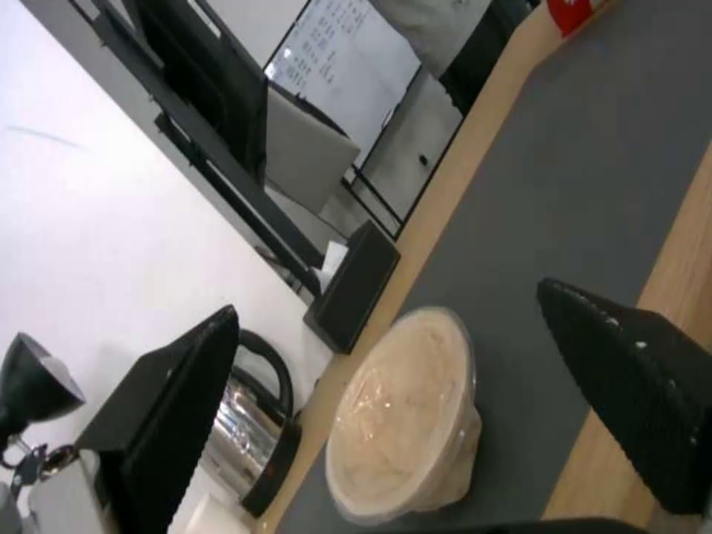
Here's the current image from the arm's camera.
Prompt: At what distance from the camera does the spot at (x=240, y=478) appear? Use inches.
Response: 24.4 inches

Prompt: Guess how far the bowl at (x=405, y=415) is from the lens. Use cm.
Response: 33.7 centimetres

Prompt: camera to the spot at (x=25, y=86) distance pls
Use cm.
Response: 67.8 centimetres

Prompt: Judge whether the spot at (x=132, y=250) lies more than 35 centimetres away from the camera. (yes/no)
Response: Yes

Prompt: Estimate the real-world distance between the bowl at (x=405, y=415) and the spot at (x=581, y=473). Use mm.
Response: 153 millimetres

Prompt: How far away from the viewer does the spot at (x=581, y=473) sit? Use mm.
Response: 214 millimetres

